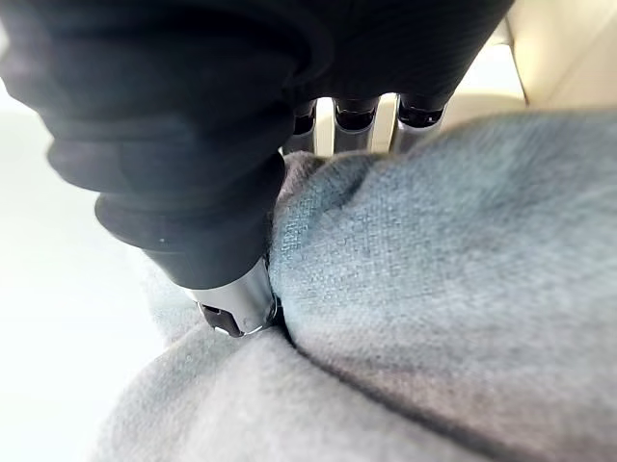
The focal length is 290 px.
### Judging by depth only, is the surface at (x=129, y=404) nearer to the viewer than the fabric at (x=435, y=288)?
No.

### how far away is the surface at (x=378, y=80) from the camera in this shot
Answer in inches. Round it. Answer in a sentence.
The distance between the lens and the surface at (x=378, y=80) is 3 in.

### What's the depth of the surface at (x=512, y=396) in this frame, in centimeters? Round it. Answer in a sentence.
In this image, the depth of the surface at (x=512, y=396) is roughly 5 cm.

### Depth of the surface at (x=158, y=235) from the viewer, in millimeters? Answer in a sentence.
From where the picture was taken, the surface at (x=158, y=235) is about 60 mm away.

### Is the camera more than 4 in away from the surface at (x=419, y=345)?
No.

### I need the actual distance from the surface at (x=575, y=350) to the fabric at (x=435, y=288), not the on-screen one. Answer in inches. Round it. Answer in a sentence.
The segment joining the surface at (x=575, y=350) and the fabric at (x=435, y=288) has a length of 1 in.

